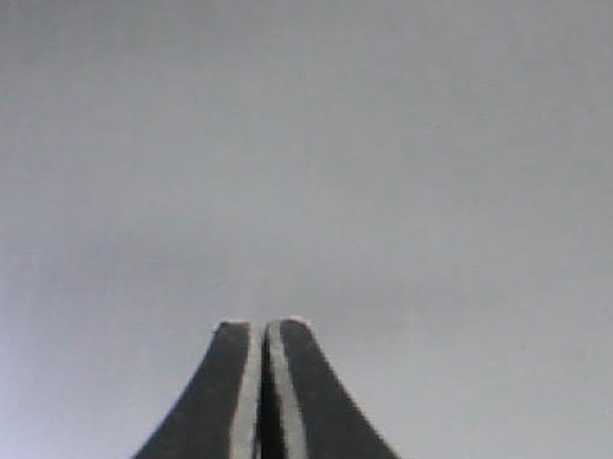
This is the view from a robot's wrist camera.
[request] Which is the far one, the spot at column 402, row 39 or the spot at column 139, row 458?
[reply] spot at column 402, row 39
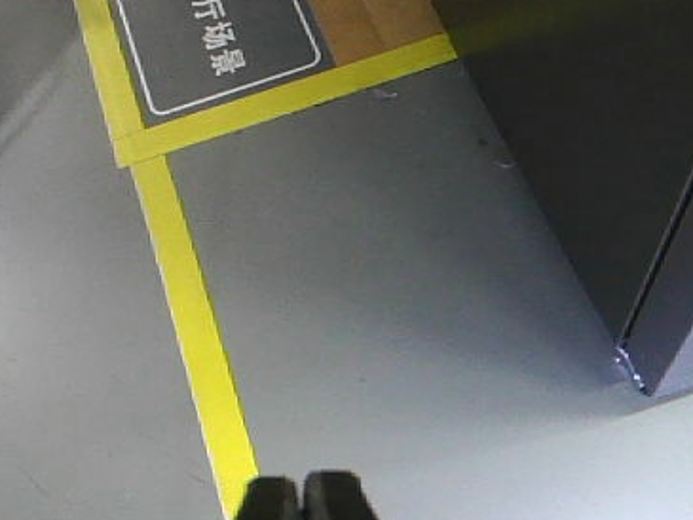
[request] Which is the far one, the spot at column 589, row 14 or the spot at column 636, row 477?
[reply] spot at column 636, row 477
